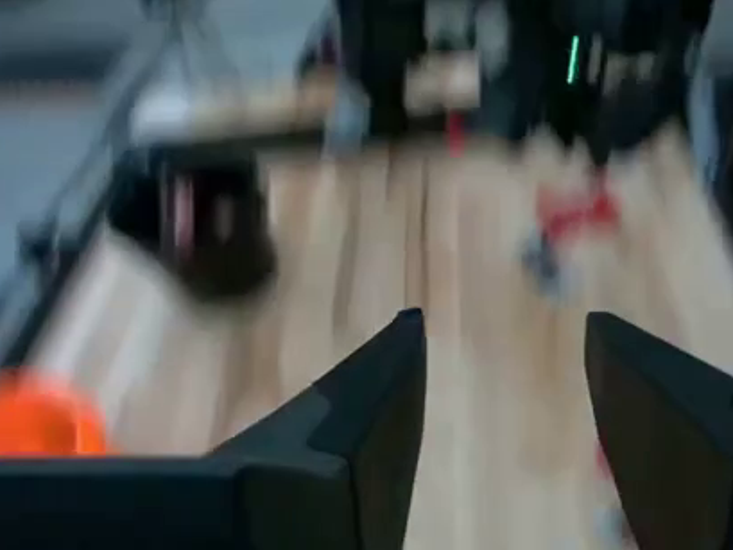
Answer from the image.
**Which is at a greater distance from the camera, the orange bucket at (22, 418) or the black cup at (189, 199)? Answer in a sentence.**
It's the black cup.

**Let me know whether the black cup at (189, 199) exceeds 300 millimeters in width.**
nope

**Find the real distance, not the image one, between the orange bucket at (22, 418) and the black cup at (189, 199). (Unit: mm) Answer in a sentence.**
I get 253 millimeters.

